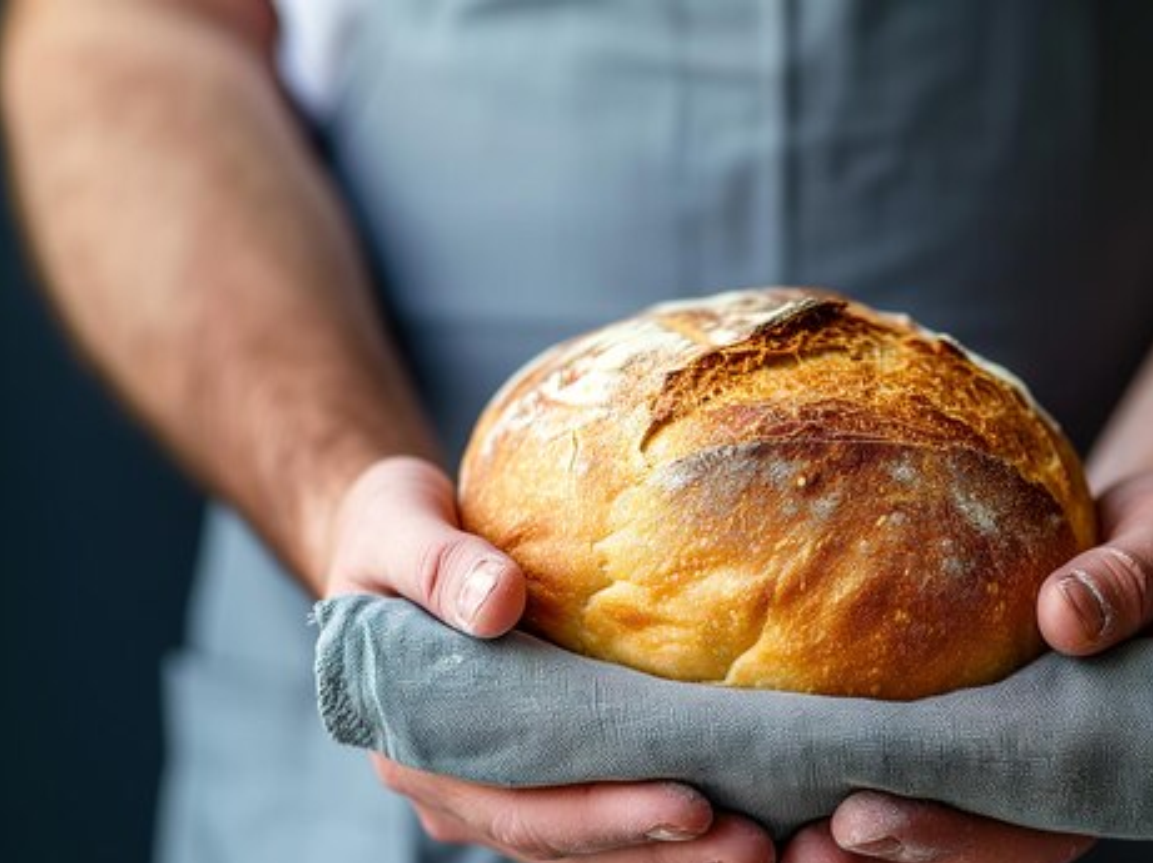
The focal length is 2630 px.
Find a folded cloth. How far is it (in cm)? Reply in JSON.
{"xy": [781, 739], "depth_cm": 75.4}
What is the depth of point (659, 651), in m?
0.777
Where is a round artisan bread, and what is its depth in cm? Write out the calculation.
Position in the image: (776, 499)
Edge pixels: (466, 464), (1091, 534)
Apparent size = sqrt((1091 - 466)^2 + (534 - 464)^2) = 629 px
Real size: about 18.9 cm
Depth = focal length * real size / apparent size = 2630 * 18.9 / 629 = 79.0 cm
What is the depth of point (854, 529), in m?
0.777
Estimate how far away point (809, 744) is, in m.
0.753
